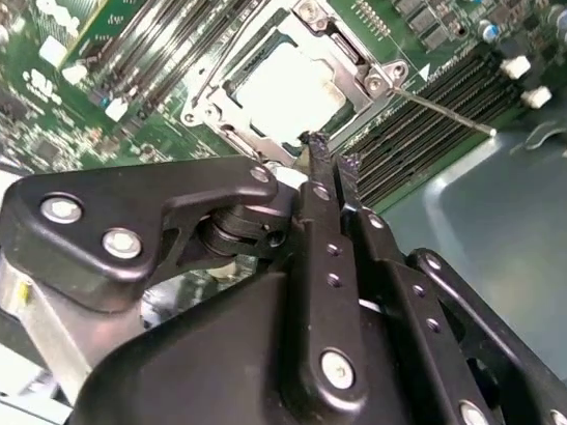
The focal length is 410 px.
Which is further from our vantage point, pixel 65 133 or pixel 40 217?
pixel 65 133

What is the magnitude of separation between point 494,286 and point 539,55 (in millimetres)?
114

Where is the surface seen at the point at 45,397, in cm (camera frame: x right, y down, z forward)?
(-13.6, 10.6, 23.9)

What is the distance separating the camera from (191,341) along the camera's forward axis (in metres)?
0.06

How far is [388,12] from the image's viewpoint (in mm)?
182

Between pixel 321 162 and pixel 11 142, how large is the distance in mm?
188

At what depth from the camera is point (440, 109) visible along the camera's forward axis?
0.20 metres

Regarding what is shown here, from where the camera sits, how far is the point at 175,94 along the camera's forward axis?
20.8 cm

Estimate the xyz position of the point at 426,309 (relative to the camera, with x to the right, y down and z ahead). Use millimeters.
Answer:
(30, 20, 87)

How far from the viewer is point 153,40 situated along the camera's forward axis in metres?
0.19

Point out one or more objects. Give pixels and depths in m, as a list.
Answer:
- socket (288,89): 0.197 m
- cpu cover (314,15): 0.178 m
- thin locking lever (449,113): 0.204 m

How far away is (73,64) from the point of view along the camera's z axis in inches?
7.00

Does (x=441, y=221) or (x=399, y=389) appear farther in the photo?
(x=441, y=221)

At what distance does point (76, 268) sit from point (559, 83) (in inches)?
8.94

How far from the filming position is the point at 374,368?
0.08 meters

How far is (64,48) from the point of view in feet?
0.65

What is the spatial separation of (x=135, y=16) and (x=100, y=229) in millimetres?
149

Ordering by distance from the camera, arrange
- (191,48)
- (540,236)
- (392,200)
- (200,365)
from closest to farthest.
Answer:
(200,365) < (540,236) < (191,48) < (392,200)
